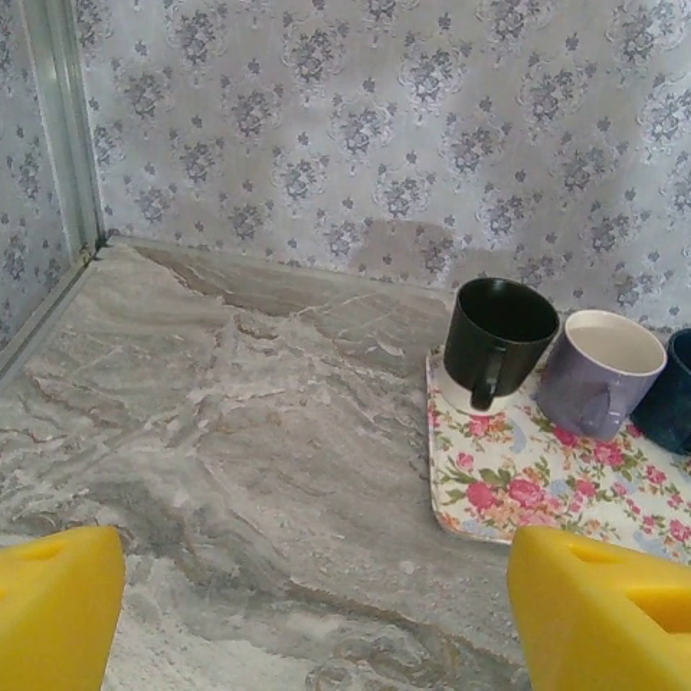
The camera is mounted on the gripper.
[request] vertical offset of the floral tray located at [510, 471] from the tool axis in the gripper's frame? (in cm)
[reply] It's 23.2 cm down in the gripper's frame.
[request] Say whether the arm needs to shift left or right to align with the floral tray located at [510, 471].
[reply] Right, I think.
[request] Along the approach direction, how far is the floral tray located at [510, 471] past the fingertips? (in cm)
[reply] 32.1 cm from the fingertips.
